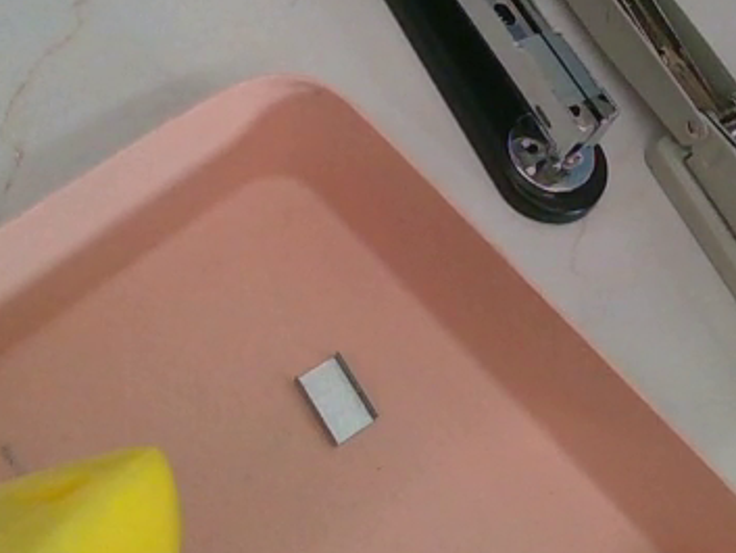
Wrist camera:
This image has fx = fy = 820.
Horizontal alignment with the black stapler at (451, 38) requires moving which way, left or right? Left.
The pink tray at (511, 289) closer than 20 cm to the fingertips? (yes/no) yes
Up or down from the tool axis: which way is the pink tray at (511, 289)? Down.
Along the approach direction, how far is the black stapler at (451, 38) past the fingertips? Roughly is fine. Approx. 19 cm.
